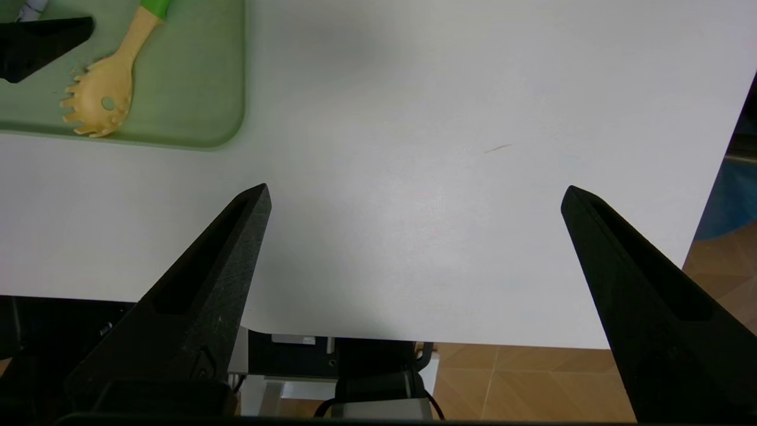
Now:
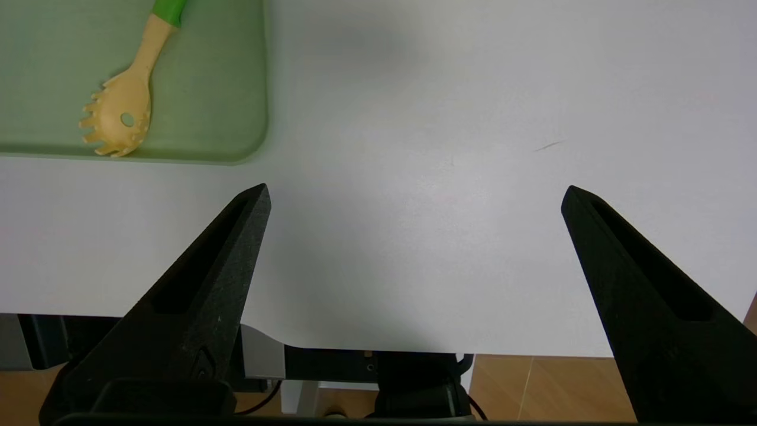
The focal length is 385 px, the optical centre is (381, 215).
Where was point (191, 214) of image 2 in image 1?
[165, 197]
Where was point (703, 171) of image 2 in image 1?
[630, 178]
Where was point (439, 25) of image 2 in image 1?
[404, 36]
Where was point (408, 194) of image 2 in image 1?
[372, 187]
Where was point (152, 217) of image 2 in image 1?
[125, 199]
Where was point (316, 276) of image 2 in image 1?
[283, 262]
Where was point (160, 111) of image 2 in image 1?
[141, 97]
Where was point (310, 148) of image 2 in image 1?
[282, 140]
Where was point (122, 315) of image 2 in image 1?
[86, 296]
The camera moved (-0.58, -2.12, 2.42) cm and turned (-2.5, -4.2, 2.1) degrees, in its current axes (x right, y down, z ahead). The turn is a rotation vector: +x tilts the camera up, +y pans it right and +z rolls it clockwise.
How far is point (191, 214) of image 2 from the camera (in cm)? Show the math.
Match in image 1: (165, 197)
Lens distortion: small
Without the rotation = (165, 197) rotated by (2.5, 4.2, -2.1) degrees = (199, 188)
Disparity in y = 188 - 214 = -26 px
Pixels from centre = 188 - 215 = -27 px
Depth = (focal length * move down - pixels from centre * move ahead) / disparity = (385 * (-2.12) - (-27) * 2.42) / (-26) = (-816.2 - (-65.34)) / (-26) = -750.86 / (-26) = 28.9 cm
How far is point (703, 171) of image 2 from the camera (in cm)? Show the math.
Match in image 1: (630, 178)
Lens distortion: small
Without the rotation = (630, 178) rotated by (2.5, 4.2, -2.1) degrees = (672, 148)
Disparity in x = 672 - 703 = -31 px
Pixels from centre = 672 - 381 = 291 px
Depth = (focal length * move right - pixels from centre * move ahead) / disparity = (385 * (-0.58) - 291 * 2.42) / (-31) = (-223.3 - 704.22) / (-31) = -927.52 / (-31) = 29.9 cm
